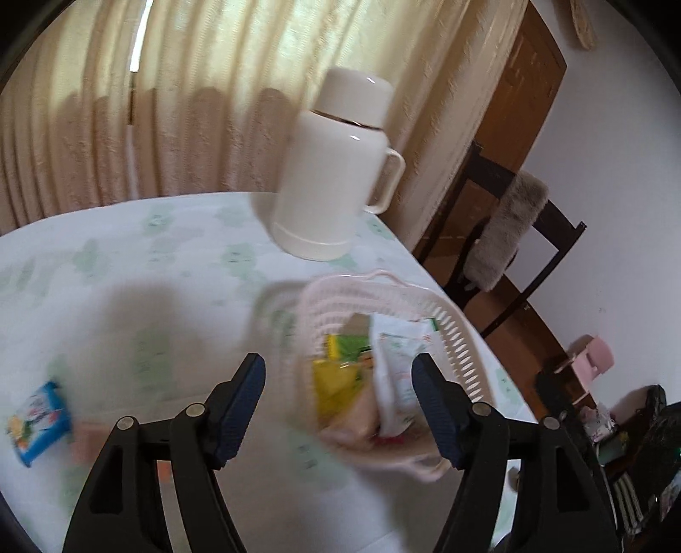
So how far away from us is the white printed packet at 400,366 in this picture? Use centimeters. Answer in JSON.

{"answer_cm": 21.1}

Range to the pale plastic basket at 451,323? Use centimeters. Answer in JSON.

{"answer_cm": 24.8}

Please report the distance between the lens and the white thermos jug at 336,170. Use centimeters. Answer in JSON.

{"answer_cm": 27.4}

Is pixel 285,133 or is pixel 157,296 the farther one from the camera? Answer in JSON.

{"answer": "pixel 285,133"}

How far away from the viewer does pixel 224,488 sit? Use centimeters. Answer in JSON.

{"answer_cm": 14.0}

How far apart are the white printed packet at 400,366 and the white thermos jug at 336,170 in real space, point to point? Use centimeters. Answer in JSON.

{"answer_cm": 21.5}

Does pixel 272,478 appear deeper in the image than pixel 475,101? Answer in JSON.

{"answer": false}

